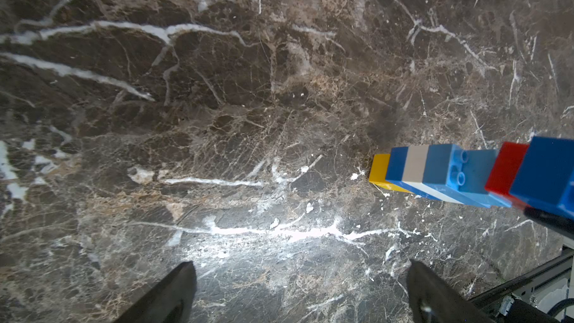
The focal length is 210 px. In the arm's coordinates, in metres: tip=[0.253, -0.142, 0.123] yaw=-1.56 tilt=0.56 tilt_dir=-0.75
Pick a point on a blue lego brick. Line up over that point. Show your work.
Blue lego brick: pixel (553, 185)
Going straight down, the gripper lands at: (252, 203)
Error right in the picture: about 0.115 m
Error up in the picture: about 0.036 m
Picture right, in the arm's axes = (cos(yaw), sin(yaw)) = (cos(-1.56), sin(-1.56)) = (0.011, -1.000)
Picture up, in the arm's axes = (-sin(yaw), cos(yaw)) = (1.000, 0.011)
Move = error right * picture right + error up * picture up = 0.115 * (0.011, -1.000) + 0.036 * (1.000, 0.011) = (0.037, -0.115) m
Goal = tip + move = (0.253, -0.142) + (0.037, -0.115) = (0.290, -0.257) m
Length of the move = sqrt(0.037^2 + (-0.115)^2) = 0.121 m
Lined up already (within 0.02 m)? 0.121 >= 0.02, so no
